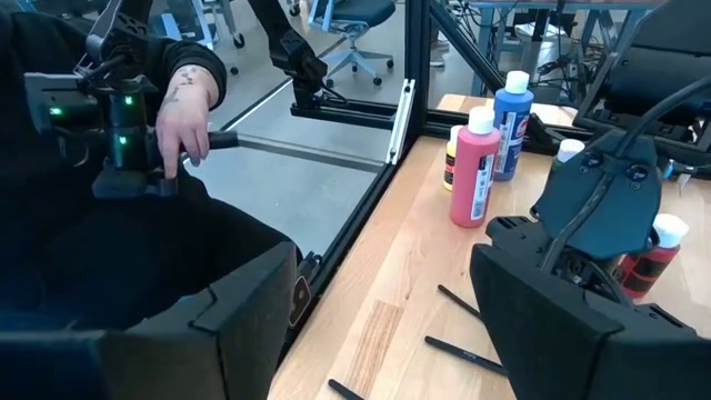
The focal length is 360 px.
- For my lab report, what is the width of the pink bottle at column 478, row 139 (cm)? Round it.
- 4 cm.
